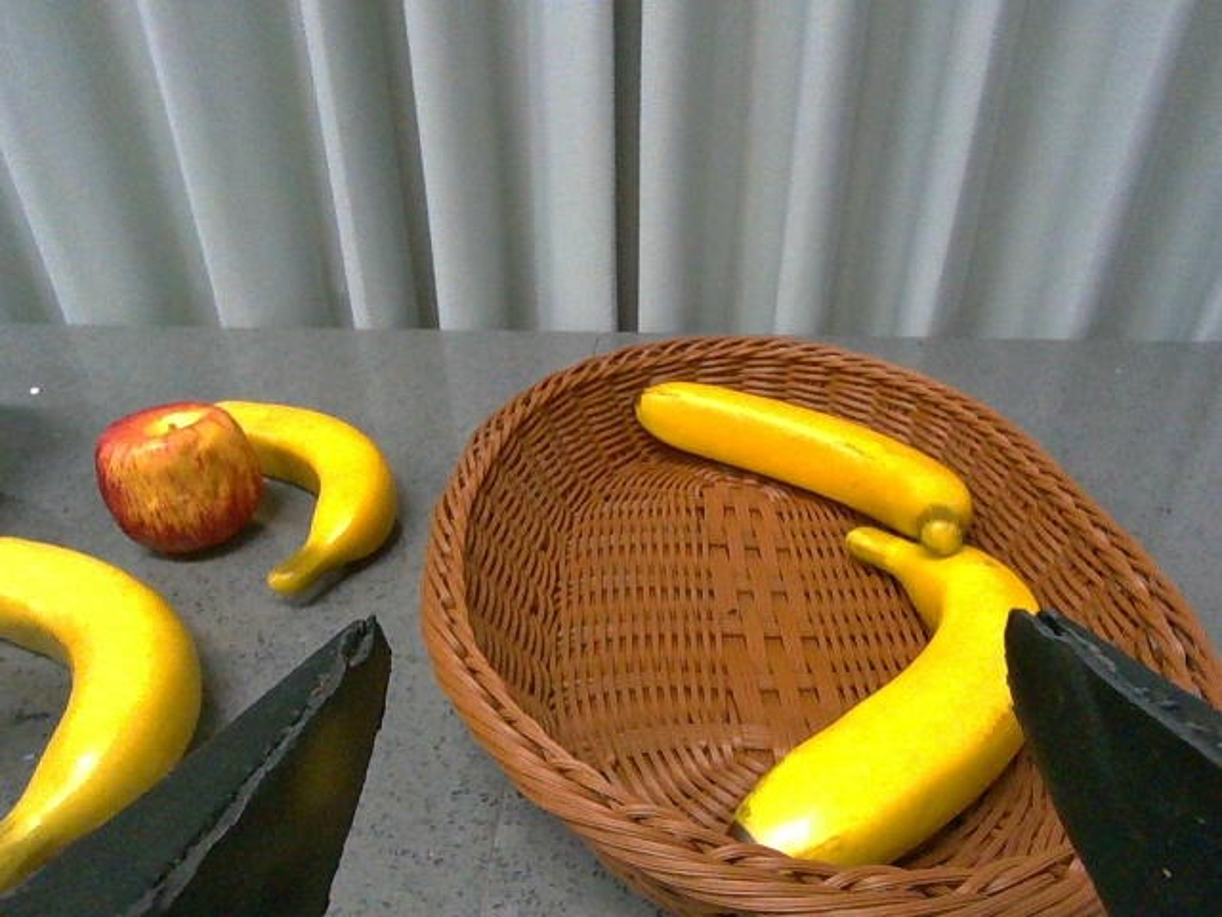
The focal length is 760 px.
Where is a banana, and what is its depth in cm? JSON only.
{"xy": [833, 457], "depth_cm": 37.3}
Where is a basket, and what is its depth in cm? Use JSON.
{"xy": [652, 616], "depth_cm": 32.5}
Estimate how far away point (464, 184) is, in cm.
59.5
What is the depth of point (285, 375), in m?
0.575
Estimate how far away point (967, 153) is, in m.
0.570
